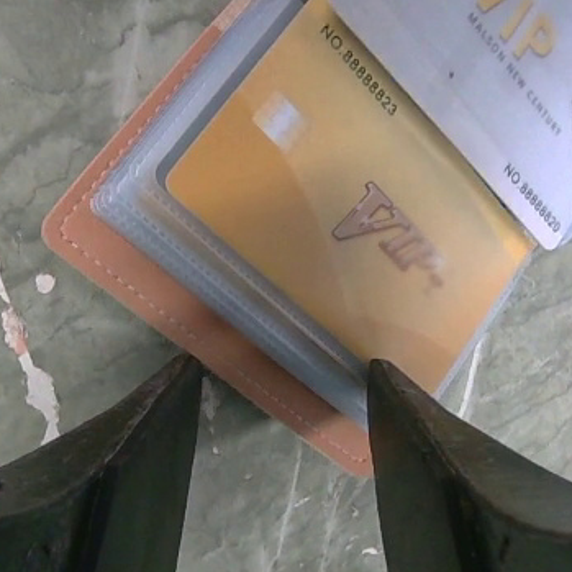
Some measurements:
In image terms, the vertical direction the pale bluish-white VIP credit card seen at column 481, row 0 must move to reach the gold card seen at column 320, row 174 is down.
to get centred horizontally in the frame, the pale bluish-white VIP credit card seen at column 481, row 0 needs to go left.
To reach the gold card seen at column 320, row 174, the pale bluish-white VIP credit card seen at column 481, row 0 would have to move horizontally in the image, toward the left.
